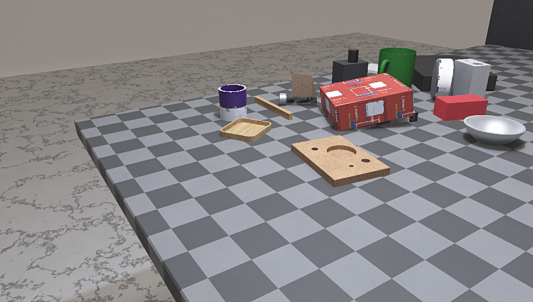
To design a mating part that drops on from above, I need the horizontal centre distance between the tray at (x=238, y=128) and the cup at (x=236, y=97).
Around 0.085 meters

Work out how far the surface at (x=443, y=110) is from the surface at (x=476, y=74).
Around 0.146 meters

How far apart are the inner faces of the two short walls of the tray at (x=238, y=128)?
Around 0.072 meters

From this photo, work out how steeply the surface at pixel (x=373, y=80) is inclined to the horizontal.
Around 10°

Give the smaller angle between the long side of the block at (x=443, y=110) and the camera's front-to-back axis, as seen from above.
Around 80°

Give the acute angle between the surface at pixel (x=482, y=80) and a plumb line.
Around 0°

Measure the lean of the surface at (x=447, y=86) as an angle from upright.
Around 6°

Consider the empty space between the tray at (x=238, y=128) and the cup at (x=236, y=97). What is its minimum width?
Around 0.012 meters

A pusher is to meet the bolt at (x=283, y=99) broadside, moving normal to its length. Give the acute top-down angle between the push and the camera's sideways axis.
Around 81°

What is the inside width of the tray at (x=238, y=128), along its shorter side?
Around 0.064 meters

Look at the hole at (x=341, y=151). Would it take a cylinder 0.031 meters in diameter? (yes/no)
Yes

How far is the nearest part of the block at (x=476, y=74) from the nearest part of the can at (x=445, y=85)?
Around 0.005 meters

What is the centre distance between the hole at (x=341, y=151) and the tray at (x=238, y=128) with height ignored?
Around 0.186 meters

